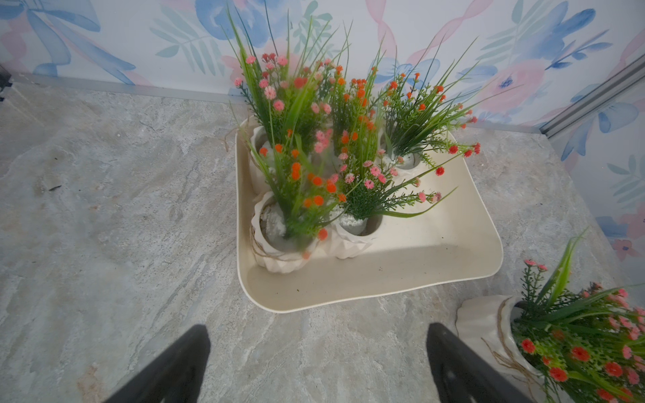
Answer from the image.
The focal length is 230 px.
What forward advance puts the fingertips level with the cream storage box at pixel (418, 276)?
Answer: 21 centimetres.
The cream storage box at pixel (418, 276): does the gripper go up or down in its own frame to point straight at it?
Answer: Down.
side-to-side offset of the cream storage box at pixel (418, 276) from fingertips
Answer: Right: 16 centimetres.
